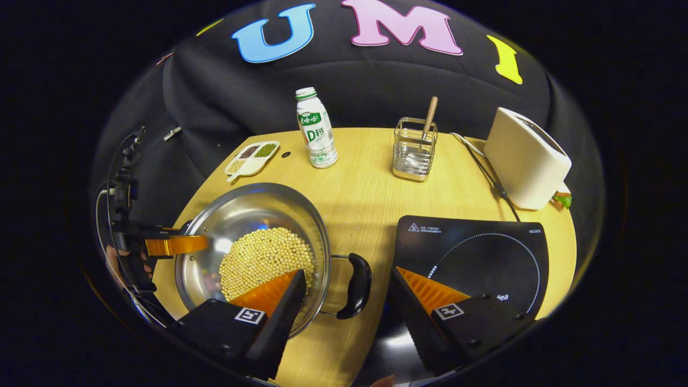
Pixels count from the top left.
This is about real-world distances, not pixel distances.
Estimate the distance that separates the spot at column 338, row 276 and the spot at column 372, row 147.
About 354 millimeters
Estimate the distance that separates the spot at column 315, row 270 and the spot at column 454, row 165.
About 377 millimeters
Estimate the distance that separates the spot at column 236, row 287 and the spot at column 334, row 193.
About 268 millimeters
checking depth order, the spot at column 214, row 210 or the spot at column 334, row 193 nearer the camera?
The spot at column 214, row 210
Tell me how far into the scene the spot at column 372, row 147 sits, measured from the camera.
About 432 millimeters
